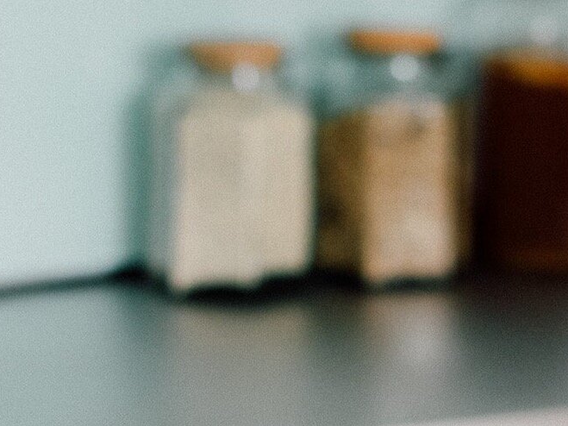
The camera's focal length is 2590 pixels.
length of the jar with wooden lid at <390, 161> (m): 0.2
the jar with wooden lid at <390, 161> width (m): 0.1
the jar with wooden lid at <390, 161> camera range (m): 1.9
